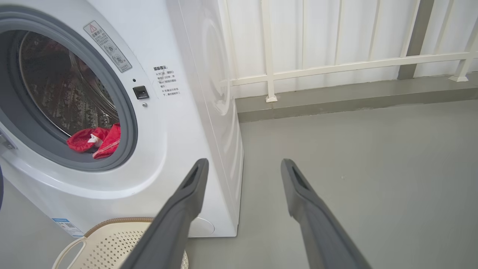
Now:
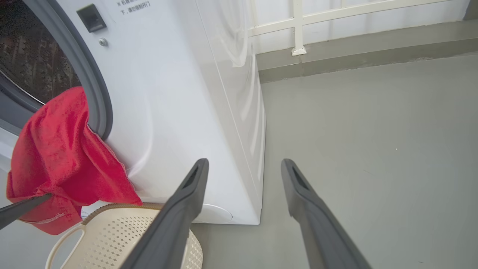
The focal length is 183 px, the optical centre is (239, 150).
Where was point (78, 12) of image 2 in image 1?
[133, 88]
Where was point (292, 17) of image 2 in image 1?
[265, 74]
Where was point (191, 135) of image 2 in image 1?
[191, 161]
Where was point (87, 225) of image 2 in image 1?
[88, 238]
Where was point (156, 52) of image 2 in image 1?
[178, 114]
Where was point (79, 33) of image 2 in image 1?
[129, 98]
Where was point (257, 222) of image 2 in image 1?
[235, 235]
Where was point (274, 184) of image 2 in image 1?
[249, 205]
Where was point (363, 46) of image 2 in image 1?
[320, 97]
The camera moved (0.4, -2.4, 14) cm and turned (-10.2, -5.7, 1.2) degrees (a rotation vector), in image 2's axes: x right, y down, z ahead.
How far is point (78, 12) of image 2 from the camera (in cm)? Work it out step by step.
Match in image 1: (133, 88)
Lens distortion: too large to triangulate
Depth: about 17.1 cm
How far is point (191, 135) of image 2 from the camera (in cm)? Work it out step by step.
Match in image 1: (191, 161)
Lens distortion: small
Corrected for the turn = (191, 161) rotated by (10.2, 5.7, -1.2) degrees = (210, 129)
Shift in x = 210 - 191 = 19 px
Pixels from centre = 210 - 239 = -29 px
Depth = (focal length * move right - pixels from centre * move ahead) / shift = (183 * 0.4 - (-29) * 14) / 19 = (73.2 - (-406)) / 19 = 479.2 / 19 = 25.2 cm
